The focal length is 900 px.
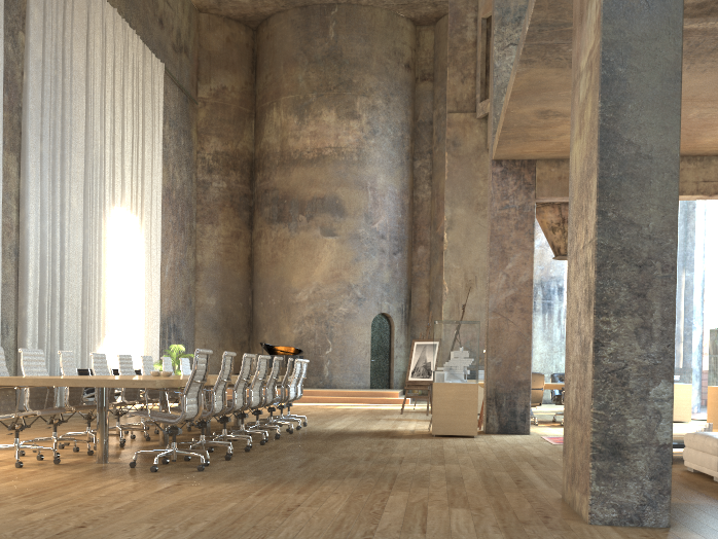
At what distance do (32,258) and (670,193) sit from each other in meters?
13.0

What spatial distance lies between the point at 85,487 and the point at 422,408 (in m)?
15.4

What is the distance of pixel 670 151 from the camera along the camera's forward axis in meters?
5.30

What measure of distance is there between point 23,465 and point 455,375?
1884cm

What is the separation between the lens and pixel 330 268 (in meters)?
26.8

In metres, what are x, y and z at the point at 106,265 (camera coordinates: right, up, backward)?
(-5.42, 0.08, -19.33)

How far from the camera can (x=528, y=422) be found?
1270 centimetres

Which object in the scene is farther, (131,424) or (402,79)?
(402,79)

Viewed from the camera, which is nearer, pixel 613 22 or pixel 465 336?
pixel 613 22

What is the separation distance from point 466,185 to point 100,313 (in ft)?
27.3

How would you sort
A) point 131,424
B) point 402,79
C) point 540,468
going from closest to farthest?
point 540,468 < point 131,424 < point 402,79

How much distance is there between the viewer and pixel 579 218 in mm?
5901

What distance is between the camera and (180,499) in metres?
5.69

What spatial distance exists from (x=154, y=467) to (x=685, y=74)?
6.46m

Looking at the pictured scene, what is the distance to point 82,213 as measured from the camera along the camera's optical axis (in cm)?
1820

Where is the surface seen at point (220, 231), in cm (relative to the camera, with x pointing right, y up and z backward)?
(-424, 113, -2786)

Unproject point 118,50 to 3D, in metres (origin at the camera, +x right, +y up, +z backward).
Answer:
(-5.34, 4.81, -20.63)

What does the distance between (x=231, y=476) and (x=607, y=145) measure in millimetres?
3721

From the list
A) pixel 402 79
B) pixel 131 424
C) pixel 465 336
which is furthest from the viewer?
pixel 465 336

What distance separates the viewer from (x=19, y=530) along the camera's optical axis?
4459 millimetres

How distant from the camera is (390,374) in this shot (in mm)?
27391

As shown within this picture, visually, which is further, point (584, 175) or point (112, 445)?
point (112, 445)

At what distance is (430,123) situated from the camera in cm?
2900
